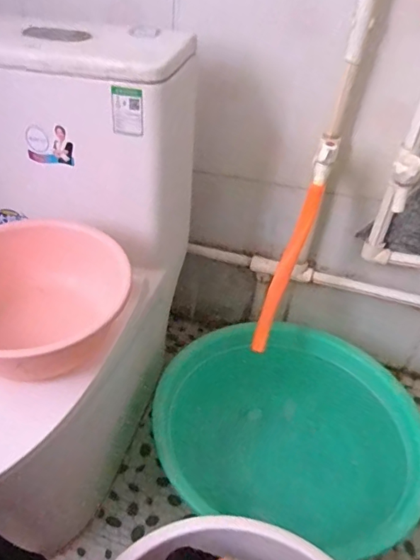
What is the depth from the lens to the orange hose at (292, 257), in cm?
84.6
